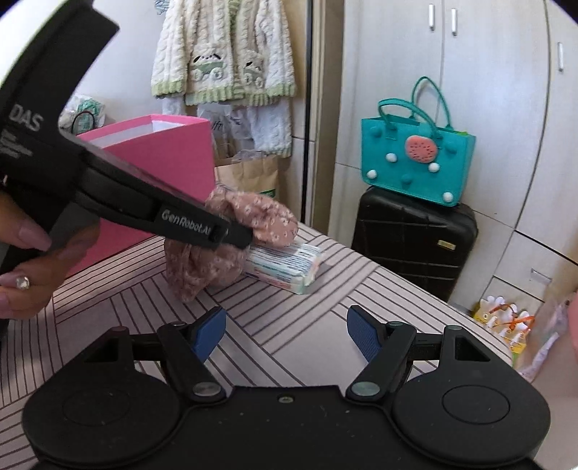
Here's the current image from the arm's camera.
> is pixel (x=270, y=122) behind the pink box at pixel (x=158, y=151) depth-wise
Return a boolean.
True
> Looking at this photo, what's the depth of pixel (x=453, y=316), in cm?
19.0 cm
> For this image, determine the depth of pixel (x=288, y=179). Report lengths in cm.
132.1 cm
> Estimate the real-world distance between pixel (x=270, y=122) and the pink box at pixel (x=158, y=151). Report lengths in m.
1.002 m
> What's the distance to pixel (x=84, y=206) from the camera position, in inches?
3.1 in
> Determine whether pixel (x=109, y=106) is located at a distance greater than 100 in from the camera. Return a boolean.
False
